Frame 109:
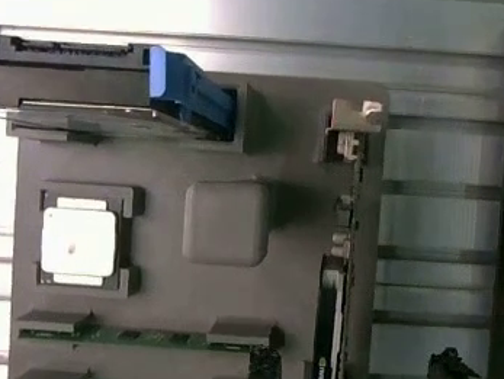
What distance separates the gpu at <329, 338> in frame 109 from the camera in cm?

26.7

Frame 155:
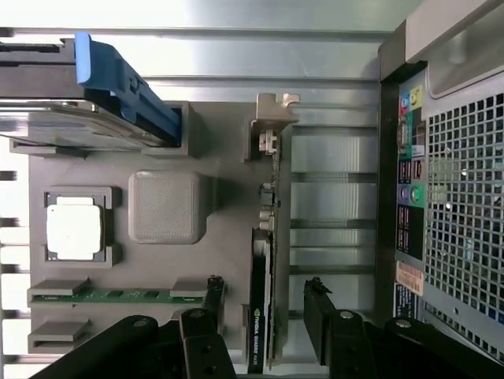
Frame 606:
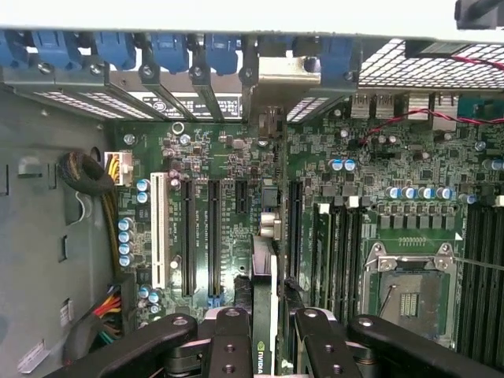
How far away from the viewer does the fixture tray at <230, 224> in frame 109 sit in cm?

20.4

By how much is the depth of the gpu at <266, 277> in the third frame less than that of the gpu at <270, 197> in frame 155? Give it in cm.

5.5

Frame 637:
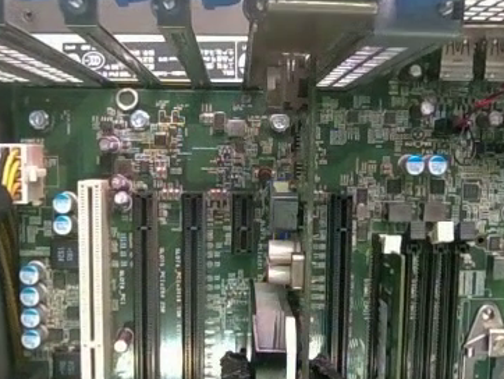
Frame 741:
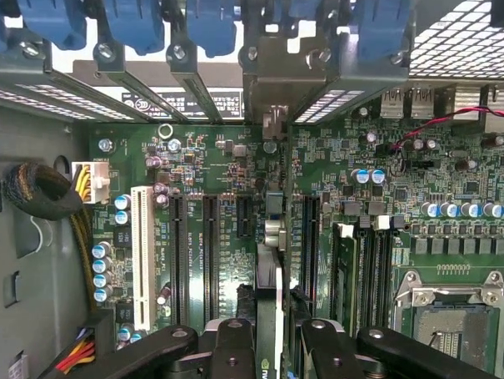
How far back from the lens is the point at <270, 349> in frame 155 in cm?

19.0

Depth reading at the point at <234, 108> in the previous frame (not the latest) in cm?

23.0

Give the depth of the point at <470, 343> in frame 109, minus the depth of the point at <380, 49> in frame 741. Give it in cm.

25.0

